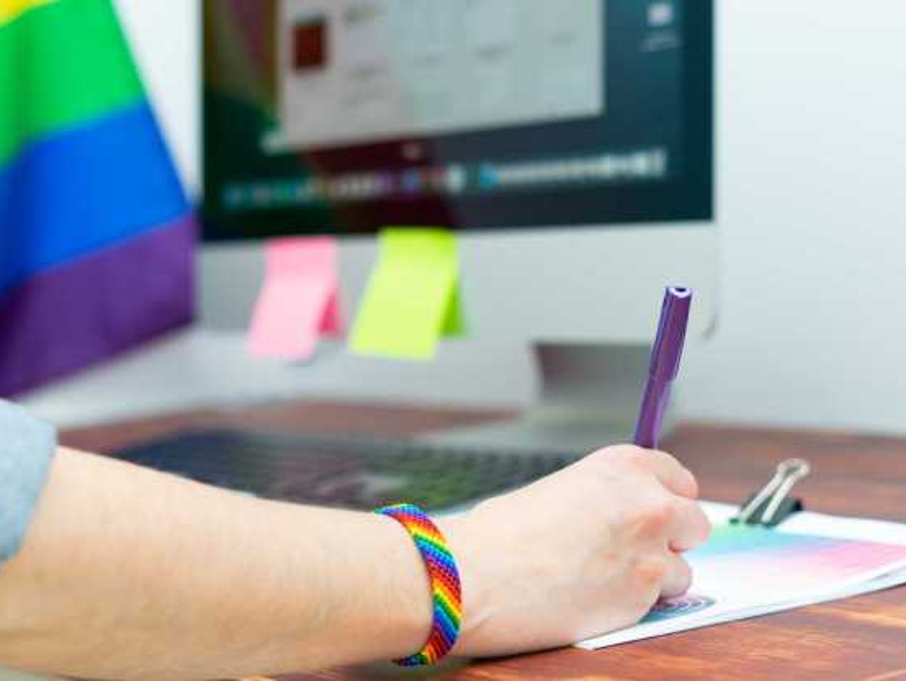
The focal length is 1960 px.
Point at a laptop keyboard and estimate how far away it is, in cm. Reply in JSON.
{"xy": [344, 467], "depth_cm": 103.6}
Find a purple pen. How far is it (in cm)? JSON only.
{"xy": [663, 365], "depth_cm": 79.1}
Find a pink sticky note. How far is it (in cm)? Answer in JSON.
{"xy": [296, 298], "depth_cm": 120.7}
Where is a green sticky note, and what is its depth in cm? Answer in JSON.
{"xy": [409, 295], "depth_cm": 113.9}
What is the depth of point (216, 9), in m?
1.285
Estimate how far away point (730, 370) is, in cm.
122.4
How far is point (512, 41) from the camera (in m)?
1.099
